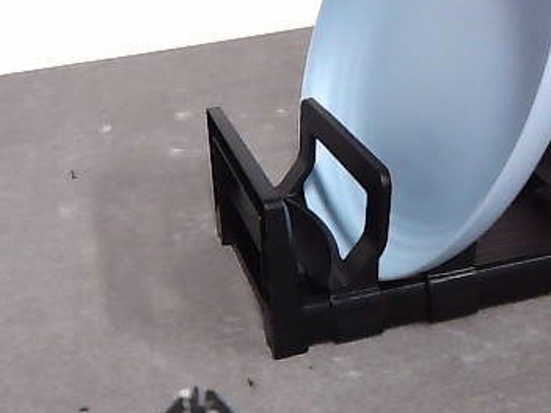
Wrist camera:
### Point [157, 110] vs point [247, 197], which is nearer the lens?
Point [247, 197]

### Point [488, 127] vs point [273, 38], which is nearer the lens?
Point [488, 127]

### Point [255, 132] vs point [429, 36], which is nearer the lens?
Point [429, 36]

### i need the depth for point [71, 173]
Around 49.3 centimetres

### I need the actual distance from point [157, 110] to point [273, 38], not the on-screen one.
Around 20.1 centimetres

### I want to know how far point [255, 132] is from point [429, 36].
Around 20.3 centimetres

